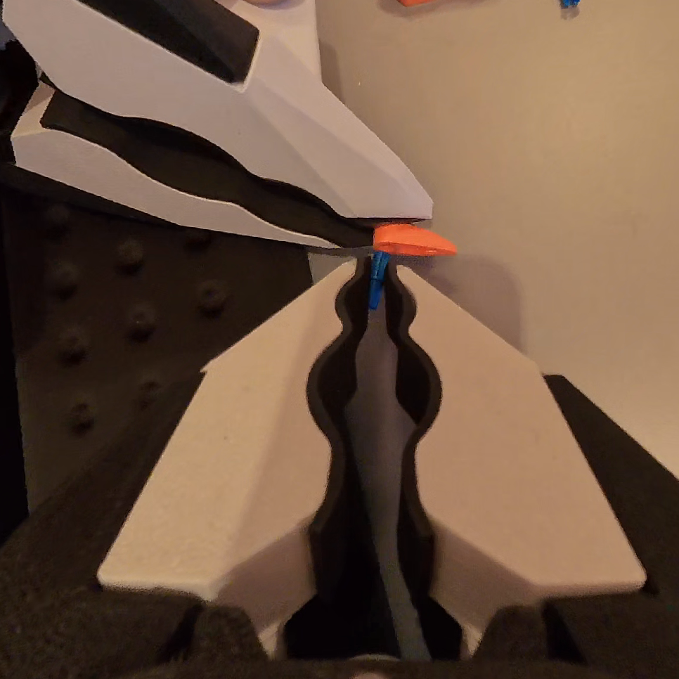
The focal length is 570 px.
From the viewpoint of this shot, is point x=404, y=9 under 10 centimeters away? no
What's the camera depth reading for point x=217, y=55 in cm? 10.3 centimeters
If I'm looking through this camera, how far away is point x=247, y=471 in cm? 7.8 centimeters
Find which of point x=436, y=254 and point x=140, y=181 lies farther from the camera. point x=436, y=254
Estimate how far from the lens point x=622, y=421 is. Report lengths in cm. 14.3 centimeters
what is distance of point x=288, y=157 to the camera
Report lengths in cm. 12.5 centimeters
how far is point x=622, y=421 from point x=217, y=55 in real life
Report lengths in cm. 12.7 centimeters
